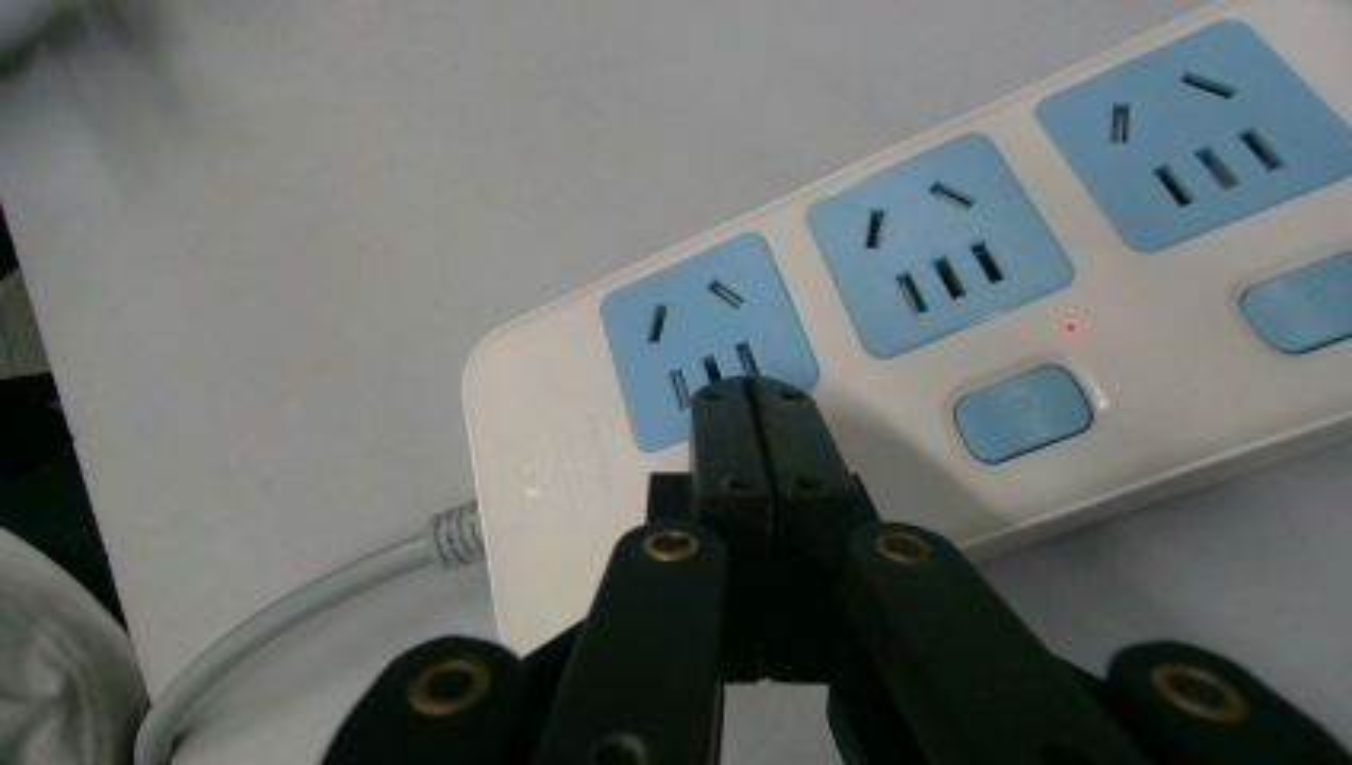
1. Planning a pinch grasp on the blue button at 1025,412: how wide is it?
0.4 in.
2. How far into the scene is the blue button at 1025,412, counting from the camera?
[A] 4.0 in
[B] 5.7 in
A
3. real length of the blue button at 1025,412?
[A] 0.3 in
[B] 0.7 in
B
